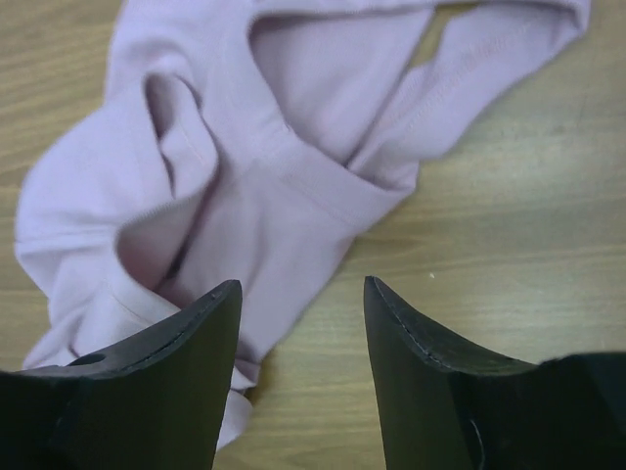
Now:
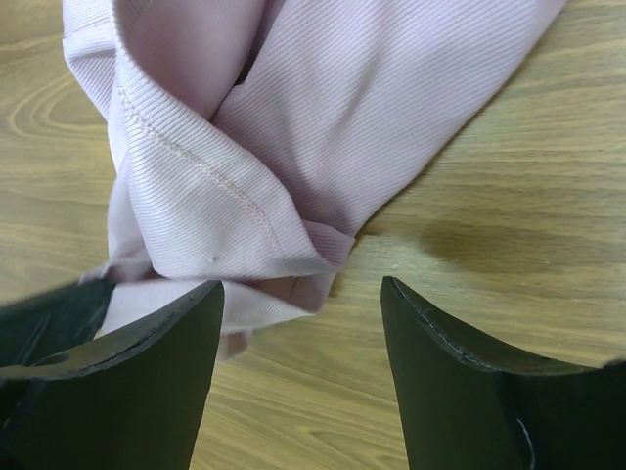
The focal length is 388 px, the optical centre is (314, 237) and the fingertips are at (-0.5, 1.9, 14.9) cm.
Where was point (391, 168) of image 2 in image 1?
[276, 322]
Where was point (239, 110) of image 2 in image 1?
[175, 289]
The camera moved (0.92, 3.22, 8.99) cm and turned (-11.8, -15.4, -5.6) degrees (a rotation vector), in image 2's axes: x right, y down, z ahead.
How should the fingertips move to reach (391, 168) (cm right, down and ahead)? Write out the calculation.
In image 1: (276, 322)
Lens distortion: small
Corrected for the turn = (276, 322) rotated by (11.8, 15.4, 5.6) degrees = (377, 242)
Parallax in y = 242 − 168 = 74 px
Pixels from centre = 242 − 237 = 5 px
Depth = (focal length × move down − pixels from centre × move ahead) ÷ parallax = (388 × 3.22 − 5 × 8.99) ÷ 74 = (1249.36 − 44.95) ÷ 74 = 1204.41 ÷ 74 = 16.3 cm
Right of the camera = (x − centre x) × depth ÷ focal length = (391 − 314) × 16.3 ÷ 388 = 3.2 cm
Down from the camera = (y − centre y) × depth ÷ focal length = (168 − 237) × 16.3 ÷ 388 = -2.9 cm
From the fingertips = (right, down, depth) − fingertips = (3.2, -2.9, 16.3) − (-0.5, 1.9, 14.9) = (3.7, -4.8, 1.4) cm
Between the fingers? no
